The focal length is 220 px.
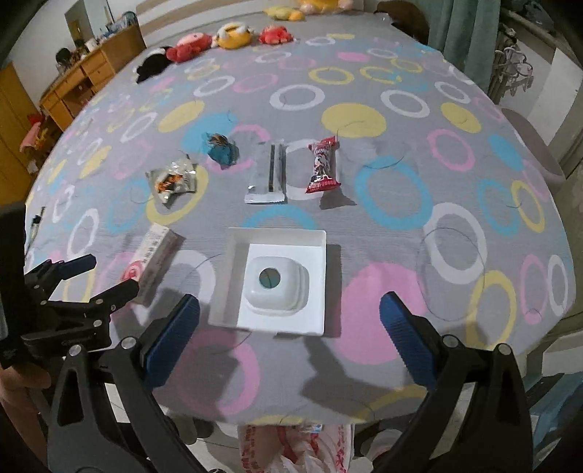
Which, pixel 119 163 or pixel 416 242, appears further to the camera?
pixel 119 163

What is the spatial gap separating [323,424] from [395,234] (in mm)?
218

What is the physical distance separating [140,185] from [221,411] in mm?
349

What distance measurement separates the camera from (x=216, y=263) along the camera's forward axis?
0.24 meters

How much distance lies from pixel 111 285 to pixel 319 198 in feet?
1.00

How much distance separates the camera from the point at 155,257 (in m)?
0.23

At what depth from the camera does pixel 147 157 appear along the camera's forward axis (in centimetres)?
33.8

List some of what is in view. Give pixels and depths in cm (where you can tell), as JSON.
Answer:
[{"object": "white plastic tray insert", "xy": [273, 279], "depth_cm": 19.7}, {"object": "box", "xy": [156, 255], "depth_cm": 22.5}, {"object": "wooden dresser", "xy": [79, 84]}, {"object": "red candy wrapper", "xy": [322, 166], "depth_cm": 24.0}, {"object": "silver flat packet", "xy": [266, 174], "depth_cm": 27.1}]

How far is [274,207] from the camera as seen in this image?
0.26 meters

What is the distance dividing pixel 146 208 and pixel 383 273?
327mm

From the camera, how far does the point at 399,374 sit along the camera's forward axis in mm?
168

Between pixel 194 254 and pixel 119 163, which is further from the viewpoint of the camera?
pixel 119 163

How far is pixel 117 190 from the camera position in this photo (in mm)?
312

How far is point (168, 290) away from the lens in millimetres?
224

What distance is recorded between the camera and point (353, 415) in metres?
0.16

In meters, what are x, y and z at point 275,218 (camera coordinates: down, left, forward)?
(-0.017, 0.018, 0.255)

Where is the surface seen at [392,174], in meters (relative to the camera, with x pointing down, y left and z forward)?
(-0.079, -0.133, 0.270)

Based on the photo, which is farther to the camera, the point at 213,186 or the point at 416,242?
the point at 213,186
